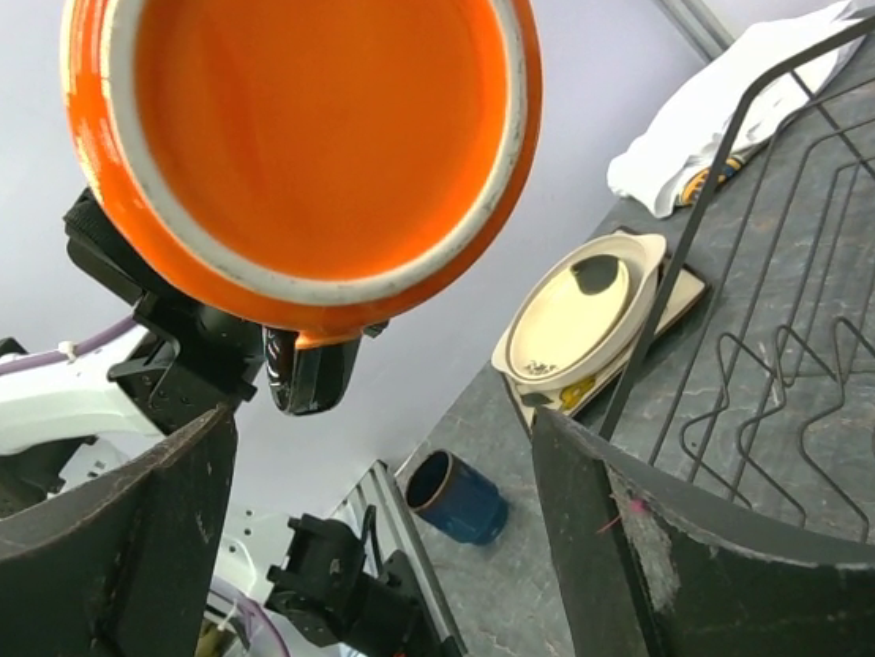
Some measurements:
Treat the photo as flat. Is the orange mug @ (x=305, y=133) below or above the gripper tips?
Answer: Above.
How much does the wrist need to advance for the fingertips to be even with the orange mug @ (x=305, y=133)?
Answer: 1.5 cm.
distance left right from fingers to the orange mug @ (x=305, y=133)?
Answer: Left by 1.3 cm.
